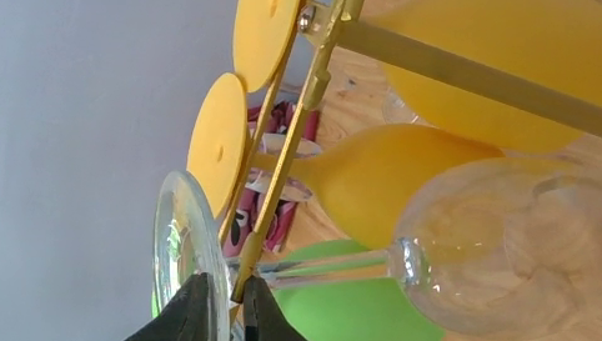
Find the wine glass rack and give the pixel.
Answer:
(538, 99)

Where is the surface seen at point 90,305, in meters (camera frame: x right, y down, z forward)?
(-0.361, 0.231, 0.876)

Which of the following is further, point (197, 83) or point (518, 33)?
point (197, 83)

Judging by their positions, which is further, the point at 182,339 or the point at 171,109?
the point at 171,109

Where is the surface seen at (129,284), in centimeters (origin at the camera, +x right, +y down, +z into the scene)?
(-29.8, 19.7, 89.6)

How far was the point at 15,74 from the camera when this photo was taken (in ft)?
2.351

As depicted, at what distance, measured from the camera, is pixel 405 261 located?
221 mm

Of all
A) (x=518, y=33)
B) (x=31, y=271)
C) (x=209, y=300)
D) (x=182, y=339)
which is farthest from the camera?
(x=31, y=271)

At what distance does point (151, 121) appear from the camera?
824 millimetres

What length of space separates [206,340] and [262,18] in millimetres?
155

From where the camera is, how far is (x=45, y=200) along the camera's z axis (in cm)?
78.7

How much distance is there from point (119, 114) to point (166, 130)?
3.07 inches

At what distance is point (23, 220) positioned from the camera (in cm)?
78.1

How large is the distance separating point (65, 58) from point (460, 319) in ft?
2.257

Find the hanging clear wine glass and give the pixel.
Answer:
(538, 247)

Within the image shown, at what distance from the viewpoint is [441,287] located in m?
0.216

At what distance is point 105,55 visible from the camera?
30.03 inches

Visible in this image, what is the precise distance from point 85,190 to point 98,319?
243 millimetres

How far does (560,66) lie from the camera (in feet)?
0.910
